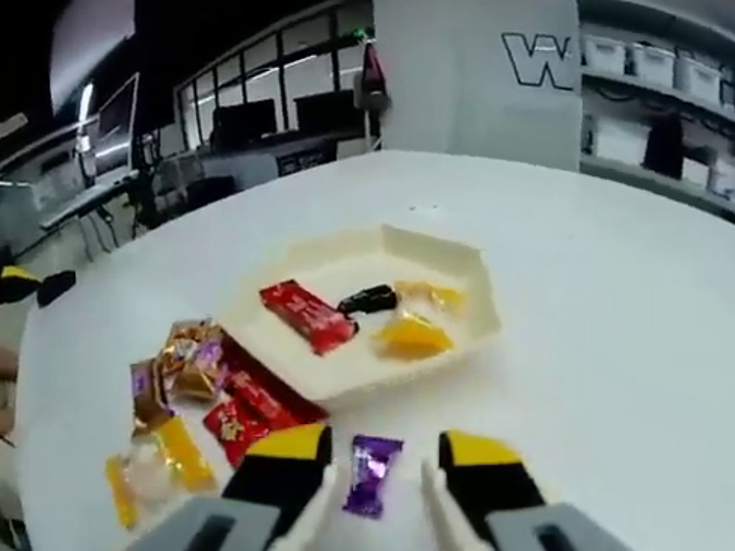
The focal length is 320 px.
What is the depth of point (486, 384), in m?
0.188
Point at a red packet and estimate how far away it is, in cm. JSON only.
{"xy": [323, 326], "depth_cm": 21.9}
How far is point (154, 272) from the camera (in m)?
0.362
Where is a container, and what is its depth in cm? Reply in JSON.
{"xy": [598, 56], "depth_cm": 116.3}
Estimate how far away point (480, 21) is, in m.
1.760
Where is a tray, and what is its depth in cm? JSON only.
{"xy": [350, 260], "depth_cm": 32.7}
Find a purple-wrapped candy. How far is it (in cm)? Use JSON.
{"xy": [373, 455], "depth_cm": 14.1}
